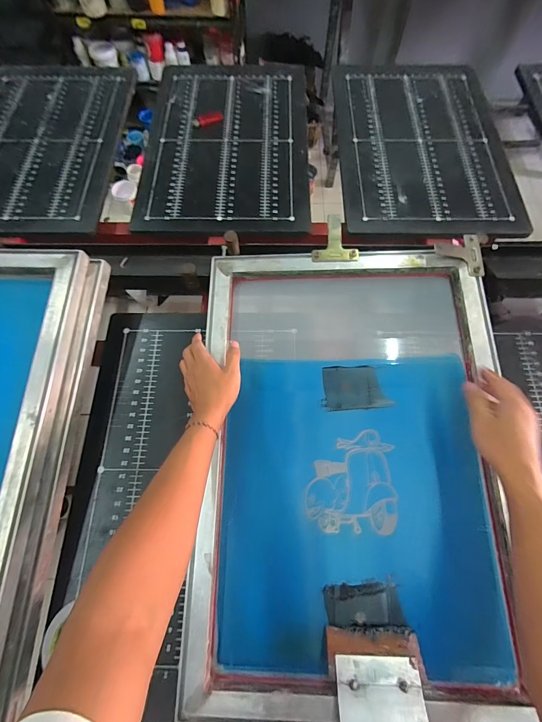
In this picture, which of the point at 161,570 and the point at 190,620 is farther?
the point at 190,620

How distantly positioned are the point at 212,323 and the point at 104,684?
44.6 centimetres

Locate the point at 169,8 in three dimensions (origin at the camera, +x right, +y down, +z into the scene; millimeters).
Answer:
(-411, -1427, 1302)

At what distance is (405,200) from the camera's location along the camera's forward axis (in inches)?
28.08

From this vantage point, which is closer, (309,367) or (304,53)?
(309,367)

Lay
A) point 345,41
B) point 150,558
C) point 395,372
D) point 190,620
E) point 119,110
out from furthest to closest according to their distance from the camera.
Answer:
point 345,41 > point 119,110 > point 395,372 > point 190,620 > point 150,558

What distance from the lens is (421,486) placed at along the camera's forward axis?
482 mm

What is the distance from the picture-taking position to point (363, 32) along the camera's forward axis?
5.436ft

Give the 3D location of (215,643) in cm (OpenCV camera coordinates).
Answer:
(-7.5, 38.1, 43.4)

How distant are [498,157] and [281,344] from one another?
2.319ft

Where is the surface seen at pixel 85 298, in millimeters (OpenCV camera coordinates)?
(-314, -105, 544)

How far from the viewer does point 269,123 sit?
0.801 m

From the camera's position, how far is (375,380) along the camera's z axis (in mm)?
533

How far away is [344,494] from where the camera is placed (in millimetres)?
481

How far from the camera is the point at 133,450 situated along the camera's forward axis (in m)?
0.537

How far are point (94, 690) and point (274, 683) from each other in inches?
11.52

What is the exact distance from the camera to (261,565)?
1.540 feet

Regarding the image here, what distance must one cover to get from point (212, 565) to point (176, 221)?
0.651m

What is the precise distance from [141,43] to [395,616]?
7.029ft

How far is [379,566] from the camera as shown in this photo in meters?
0.452

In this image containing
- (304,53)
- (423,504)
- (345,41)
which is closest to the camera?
(423,504)

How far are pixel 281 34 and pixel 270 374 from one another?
194.7 cm

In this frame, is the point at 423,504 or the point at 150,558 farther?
the point at 423,504
